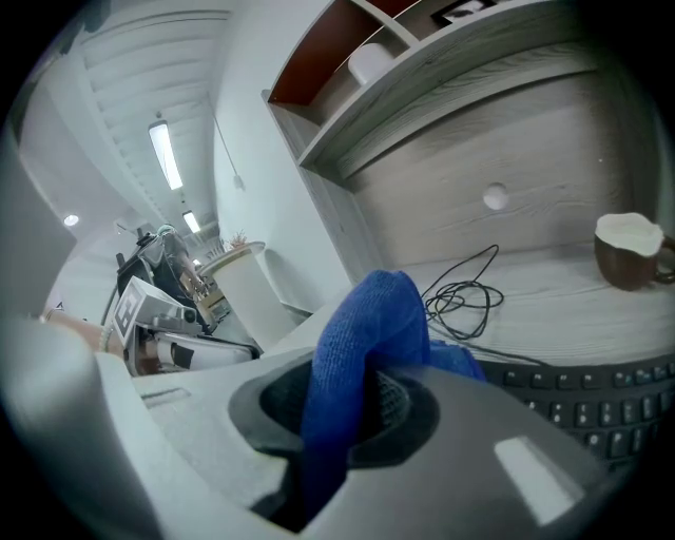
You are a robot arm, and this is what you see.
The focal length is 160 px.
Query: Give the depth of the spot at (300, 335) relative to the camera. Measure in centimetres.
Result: Relative to the camera, the spot at (300, 335) sits at a depth of 32.1 cm.
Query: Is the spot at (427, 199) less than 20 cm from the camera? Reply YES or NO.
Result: NO
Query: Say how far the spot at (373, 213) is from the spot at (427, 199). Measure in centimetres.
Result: The straight-line distance between the spot at (373, 213) and the spot at (427, 199) is 14.4 cm.
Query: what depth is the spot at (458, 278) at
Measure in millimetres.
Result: Measured from the camera, the spot at (458, 278) is 245 mm away.
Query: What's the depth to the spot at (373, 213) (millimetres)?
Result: The spot at (373, 213) lies at roughly 407 mm from the camera.
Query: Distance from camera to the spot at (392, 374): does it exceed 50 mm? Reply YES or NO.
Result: YES
